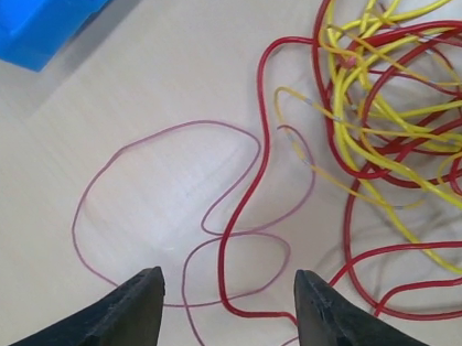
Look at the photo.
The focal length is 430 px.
Operator: How far in the gripper's pointing direction does the small blue bin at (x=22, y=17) lie beyond the fingertips in inches? Leave out the unit.
Robot: 3.8
Operator: Tell me whether the small blue bin is left or right of the end effector.
Robot: left
